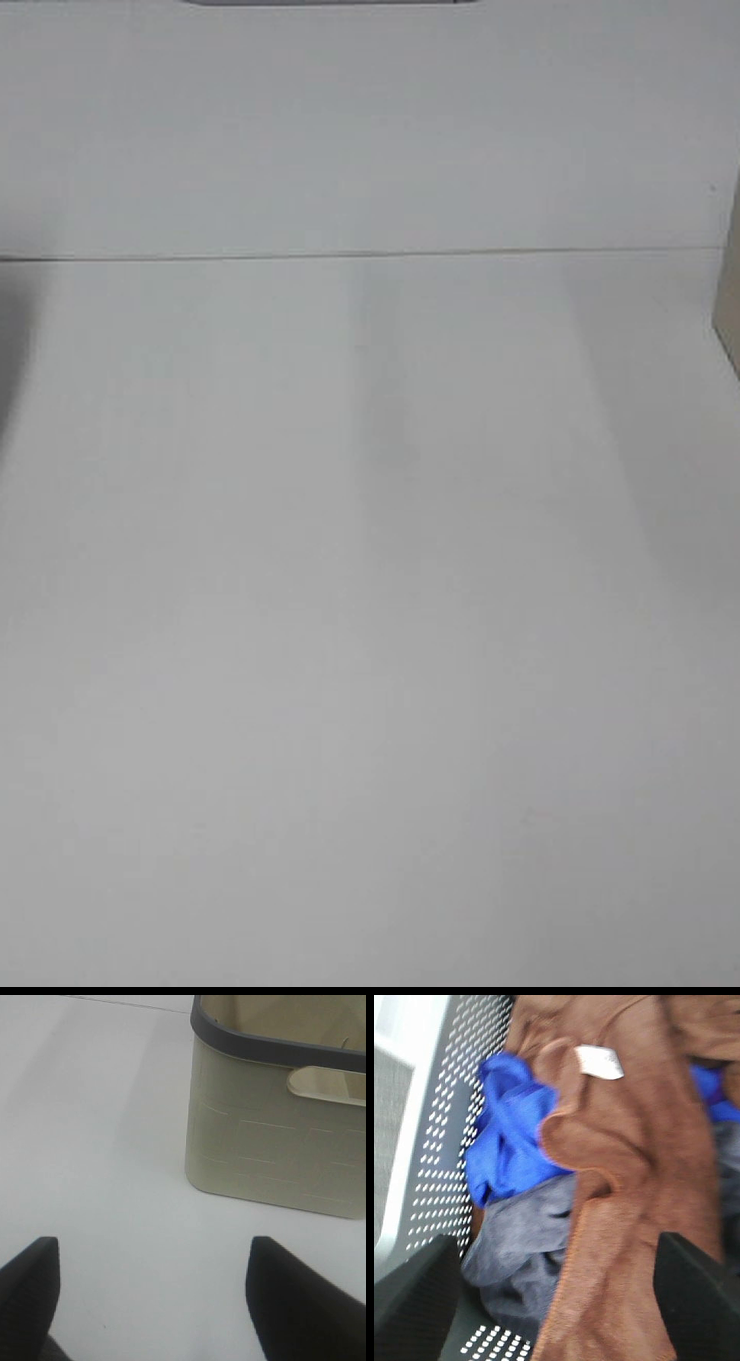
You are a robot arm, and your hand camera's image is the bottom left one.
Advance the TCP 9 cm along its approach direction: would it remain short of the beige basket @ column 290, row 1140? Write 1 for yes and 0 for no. 1
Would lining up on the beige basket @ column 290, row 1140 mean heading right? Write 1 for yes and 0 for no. 1
